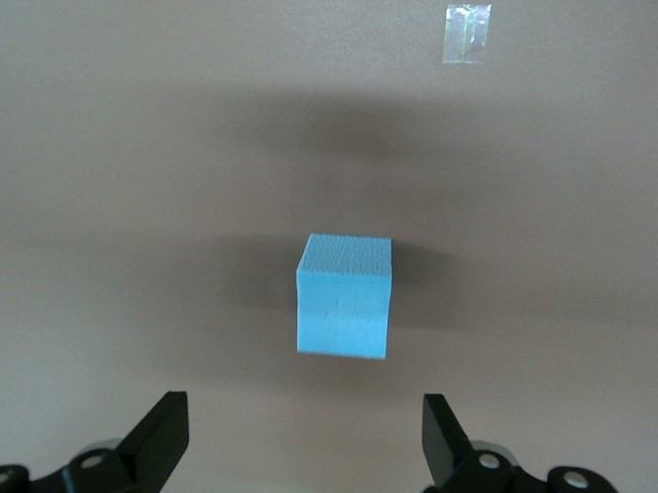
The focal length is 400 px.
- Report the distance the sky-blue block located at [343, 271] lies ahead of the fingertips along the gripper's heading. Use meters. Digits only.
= 0.092
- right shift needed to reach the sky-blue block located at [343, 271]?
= Yes.
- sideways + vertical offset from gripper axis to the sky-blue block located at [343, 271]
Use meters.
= 0.018 right, then 0.041 up
